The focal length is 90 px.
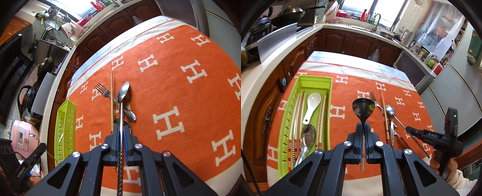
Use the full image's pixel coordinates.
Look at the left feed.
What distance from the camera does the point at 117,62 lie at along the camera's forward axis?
0.279 metres

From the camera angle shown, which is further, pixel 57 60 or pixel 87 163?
pixel 57 60

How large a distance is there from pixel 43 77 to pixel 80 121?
81.7 cm

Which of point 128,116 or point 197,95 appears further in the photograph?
point 128,116

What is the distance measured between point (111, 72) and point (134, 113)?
0.517 feet

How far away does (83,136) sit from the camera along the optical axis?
0.248 m

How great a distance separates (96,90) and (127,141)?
0.754 feet

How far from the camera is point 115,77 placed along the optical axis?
25.2 centimetres

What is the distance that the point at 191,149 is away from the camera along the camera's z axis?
9.2 centimetres

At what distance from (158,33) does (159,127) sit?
0.294 m

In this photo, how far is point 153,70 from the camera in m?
0.185

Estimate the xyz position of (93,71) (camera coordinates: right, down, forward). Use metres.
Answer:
(-0.113, -0.134, 0.358)

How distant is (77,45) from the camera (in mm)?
871

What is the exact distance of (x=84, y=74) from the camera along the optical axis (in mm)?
421

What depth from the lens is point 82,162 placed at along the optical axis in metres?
0.064

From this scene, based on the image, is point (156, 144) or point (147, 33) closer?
point (156, 144)

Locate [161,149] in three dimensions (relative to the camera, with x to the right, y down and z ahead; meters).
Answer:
(0.065, 0.071, 0.122)
